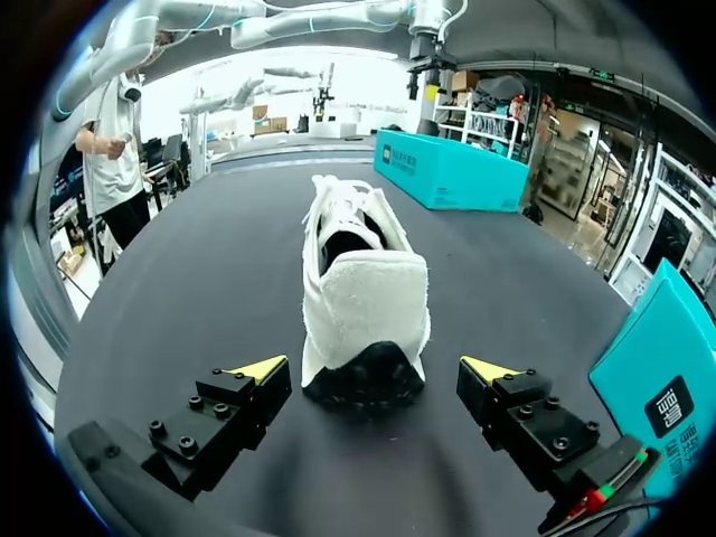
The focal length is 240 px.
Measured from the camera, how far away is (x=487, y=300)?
0.836 feet

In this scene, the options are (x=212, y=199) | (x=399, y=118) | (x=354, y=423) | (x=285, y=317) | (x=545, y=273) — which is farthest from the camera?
(x=399, y=118)

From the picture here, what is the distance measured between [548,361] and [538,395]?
0.588 ft

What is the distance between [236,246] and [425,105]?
4.89m

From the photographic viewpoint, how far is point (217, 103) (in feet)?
3.54

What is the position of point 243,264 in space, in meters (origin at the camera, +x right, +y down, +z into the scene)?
(-0.170, -0.014, 0.268)

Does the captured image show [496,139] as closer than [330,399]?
No

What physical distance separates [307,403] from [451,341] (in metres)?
0.14

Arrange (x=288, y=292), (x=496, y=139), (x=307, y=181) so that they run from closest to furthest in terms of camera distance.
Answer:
(x=288, y=292) < (x=307, y=181) < (x=496, y=139)

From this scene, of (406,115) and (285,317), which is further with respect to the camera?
(406,115)

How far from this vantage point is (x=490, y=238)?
1.289ft

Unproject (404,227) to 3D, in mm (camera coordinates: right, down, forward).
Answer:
(47, -79, 384)

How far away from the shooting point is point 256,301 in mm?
222

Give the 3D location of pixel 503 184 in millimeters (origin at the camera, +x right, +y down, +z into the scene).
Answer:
(312, -223, 481)

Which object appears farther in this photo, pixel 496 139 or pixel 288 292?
pixel 496 139

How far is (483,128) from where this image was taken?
9.370ft

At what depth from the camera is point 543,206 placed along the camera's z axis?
3653 mm

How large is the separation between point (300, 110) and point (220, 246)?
4.05 metres

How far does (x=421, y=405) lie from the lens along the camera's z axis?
0.15m

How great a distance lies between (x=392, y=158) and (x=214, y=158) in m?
2.44

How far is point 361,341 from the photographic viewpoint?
0.10m

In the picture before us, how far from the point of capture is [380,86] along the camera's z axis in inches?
124.60

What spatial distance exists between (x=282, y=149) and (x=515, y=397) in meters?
1.42
